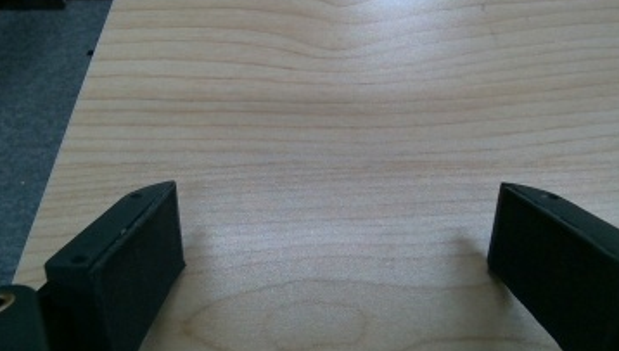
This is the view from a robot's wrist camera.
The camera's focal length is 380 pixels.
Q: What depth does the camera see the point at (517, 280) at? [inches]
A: 3.2in.
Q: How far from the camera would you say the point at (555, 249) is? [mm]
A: Close to 71mm.
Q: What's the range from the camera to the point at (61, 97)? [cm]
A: I'd say 96.5cm.
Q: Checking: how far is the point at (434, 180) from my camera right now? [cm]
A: Roughly 11.2cm from the viewpoint.
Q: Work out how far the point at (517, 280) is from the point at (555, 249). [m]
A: They're about 0.013m apart.
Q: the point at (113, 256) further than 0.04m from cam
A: Yes
